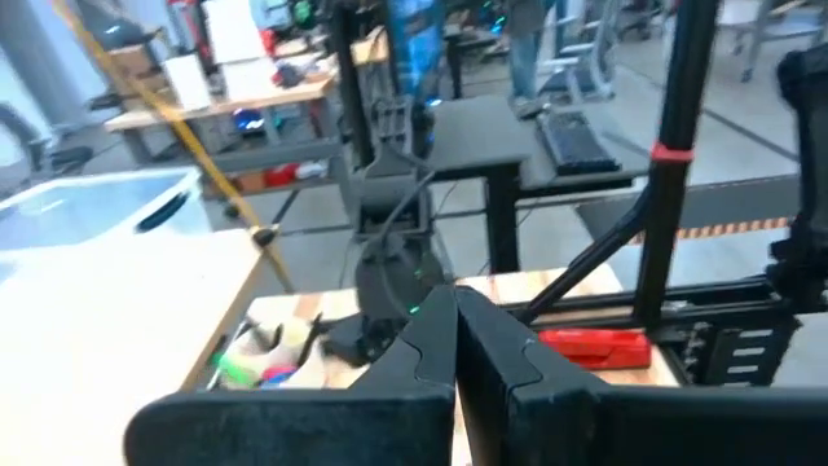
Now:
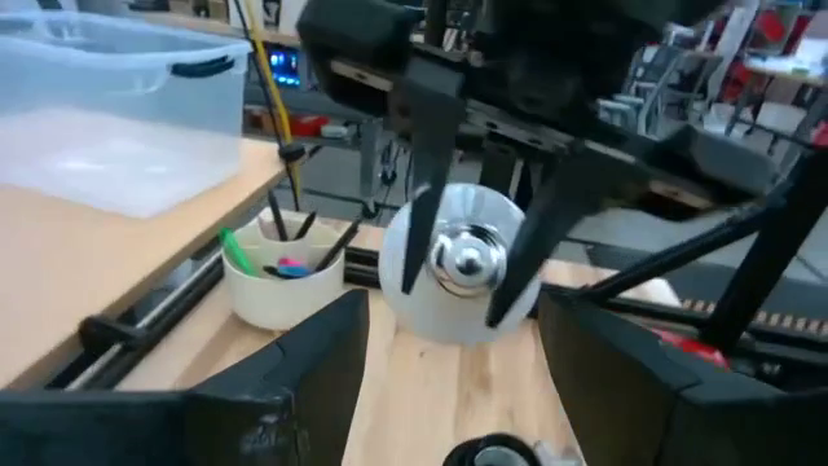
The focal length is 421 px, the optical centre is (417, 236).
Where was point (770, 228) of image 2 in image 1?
[650, 223]
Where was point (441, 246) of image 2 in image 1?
hidden
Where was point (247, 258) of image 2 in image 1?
[242, 376]
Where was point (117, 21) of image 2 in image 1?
[81, 181]
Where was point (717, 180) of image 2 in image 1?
moved
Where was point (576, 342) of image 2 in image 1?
on the gripper
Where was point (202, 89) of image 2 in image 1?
[168, 228]
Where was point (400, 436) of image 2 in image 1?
out of view
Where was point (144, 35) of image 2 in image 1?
[107, 187]
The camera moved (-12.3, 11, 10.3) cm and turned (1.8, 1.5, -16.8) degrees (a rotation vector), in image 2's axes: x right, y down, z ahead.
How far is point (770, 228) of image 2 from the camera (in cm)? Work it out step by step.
Match in image 1: (650, 223)
Lens distortion: small
Without the rotation = (650, 223) rotated by (-1.8, -1.5, 16.8) degrees = (628, 302)
Shift in x = 628 − 770 = -142 px
Pixels from centre = 628 − 417 = 211 px
Depth = (focal length × move right − pixels from centre × move ahead) ÷ shift = (421 × (-12.3) − 211 × 10.3) ÷ (-142) = (-5178.3 − 2173.3) ÷ (-142) = -7351.6 ÷ (-142) = 51.8 cm
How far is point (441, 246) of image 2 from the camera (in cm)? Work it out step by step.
Match in image 1: hidden, so can't triangulate
Depth by eye ≈ 17.1 cm
